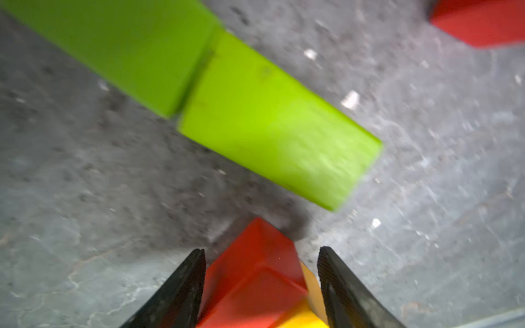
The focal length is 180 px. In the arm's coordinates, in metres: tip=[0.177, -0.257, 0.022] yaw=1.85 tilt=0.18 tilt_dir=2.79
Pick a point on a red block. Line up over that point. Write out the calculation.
Red block: pixel (254, 283)
Spot straight below the gripper: (262, 261)
Gap right in the picture ≈ -0.005 m
Gap up in the picture ≈ 0.008 m, after correcting for the viewing angle (in raw pixels, the point is below the landing spot)
Picture right, in the arm's axes = (cos(yaw), sin(yaw)) = (cos(1.85), sin(1.85)) = (-0.276, 0.961)
Picture up, in the arm's axes = (-sin(yaw), cos(yaw)) = (-0.961, -0.276)
Move = gap right * picture right + gap up * picture up = -0.005 * (-0.276, 0.961) + 0.008 * (-0.961, -0.276) = (-0.006, -0.007) m
Target = tip + move = (0.177, -0.257) + (-0.006, -0.007) = (0.171, -0.264) m
Length of the move = sqrt((-0.006)^2 + (-0.007)^2) = 0.009 m
Lined up to begin with (within 0.02 m)? 0.009 < 0.02, so yes
